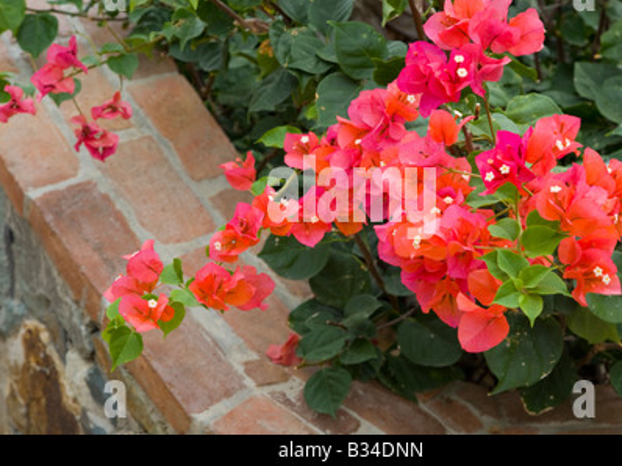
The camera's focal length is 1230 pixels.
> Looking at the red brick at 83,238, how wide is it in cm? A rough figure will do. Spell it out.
Eight centimetres
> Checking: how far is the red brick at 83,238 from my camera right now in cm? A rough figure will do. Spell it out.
One hundred twenty-two centimetres
